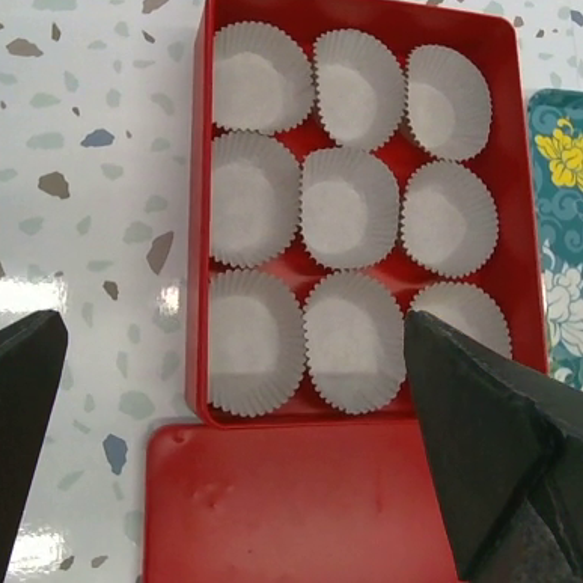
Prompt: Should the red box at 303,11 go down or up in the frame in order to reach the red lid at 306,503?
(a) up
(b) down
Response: (b)

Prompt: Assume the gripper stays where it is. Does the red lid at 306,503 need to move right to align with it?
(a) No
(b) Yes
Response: (a)

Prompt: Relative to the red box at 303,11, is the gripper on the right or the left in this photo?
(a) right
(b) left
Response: (b)

